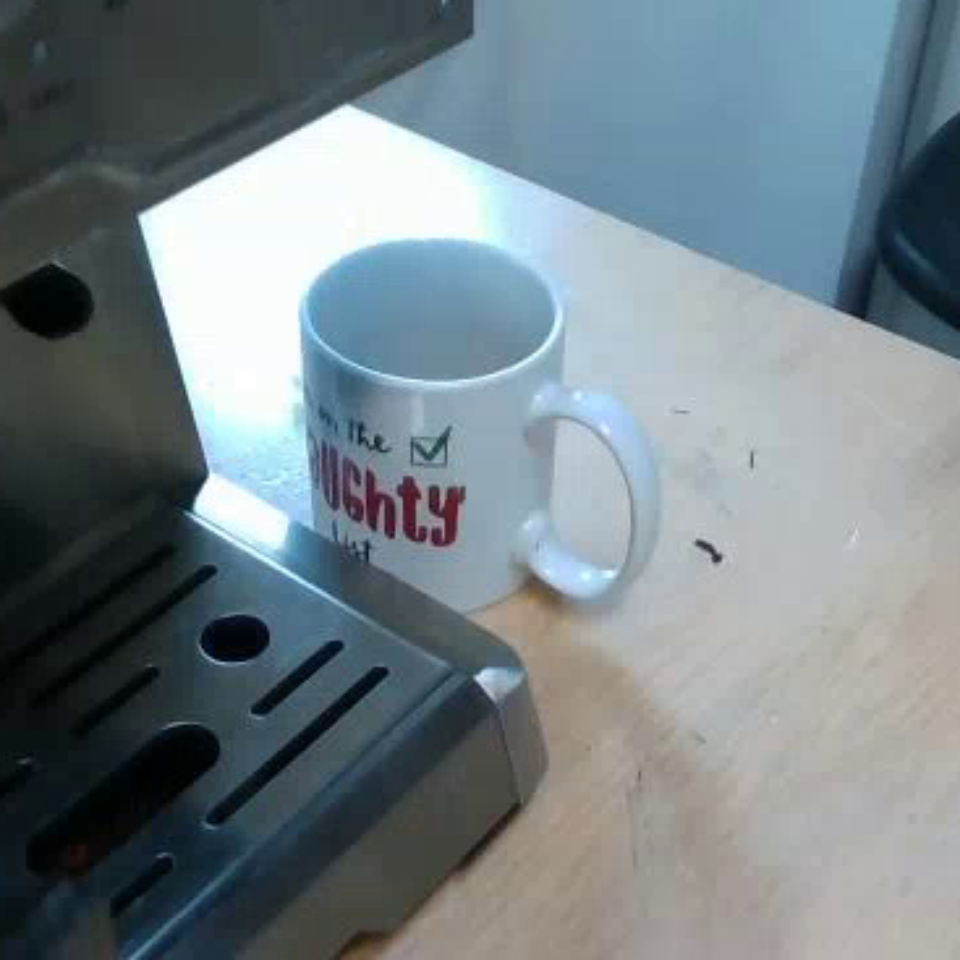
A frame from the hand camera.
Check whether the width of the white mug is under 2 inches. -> No.
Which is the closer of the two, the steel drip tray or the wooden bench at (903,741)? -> The steel drip tray.
